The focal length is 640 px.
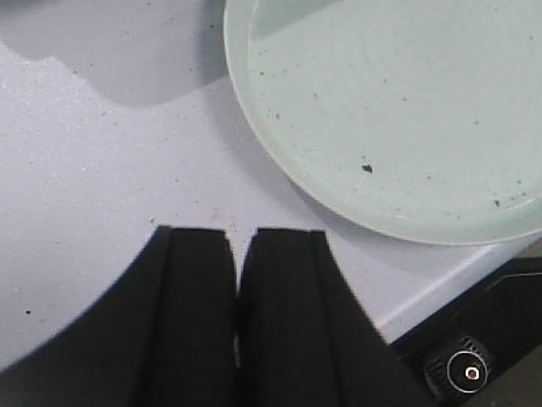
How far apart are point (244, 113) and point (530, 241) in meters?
0.134

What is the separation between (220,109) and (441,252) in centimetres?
11.3

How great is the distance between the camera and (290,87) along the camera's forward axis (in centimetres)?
28.2

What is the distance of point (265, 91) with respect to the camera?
281mm

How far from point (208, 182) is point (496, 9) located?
0.492 feet

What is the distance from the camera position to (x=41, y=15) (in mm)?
290

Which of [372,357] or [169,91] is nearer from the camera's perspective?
[372,357]

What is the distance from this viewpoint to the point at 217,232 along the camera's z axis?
111mm

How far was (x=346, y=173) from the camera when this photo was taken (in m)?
0.278

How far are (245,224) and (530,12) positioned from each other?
0.519 ft

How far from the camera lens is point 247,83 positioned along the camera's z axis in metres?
0.278

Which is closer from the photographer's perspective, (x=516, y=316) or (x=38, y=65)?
(x=38, y=65)

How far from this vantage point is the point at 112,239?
0.911ft

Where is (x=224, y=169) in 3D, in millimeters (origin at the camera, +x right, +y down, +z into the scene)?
(-21, -15, 283)

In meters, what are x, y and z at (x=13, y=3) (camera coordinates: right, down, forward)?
(-0.120, -0.093, 0.290)

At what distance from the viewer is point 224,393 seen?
7.8 centimetres

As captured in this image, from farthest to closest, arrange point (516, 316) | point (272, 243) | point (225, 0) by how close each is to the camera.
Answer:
point (516, 316)
point (225, 0)
point (272, 243)

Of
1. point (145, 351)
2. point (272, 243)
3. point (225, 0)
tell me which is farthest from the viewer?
point (225, 0)

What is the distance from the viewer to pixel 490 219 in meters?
0.275

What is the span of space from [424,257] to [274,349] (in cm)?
20.8

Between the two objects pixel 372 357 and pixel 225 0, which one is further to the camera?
pixel 225 0

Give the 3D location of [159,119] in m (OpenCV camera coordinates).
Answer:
(-0.050, -0.038, 0.285)
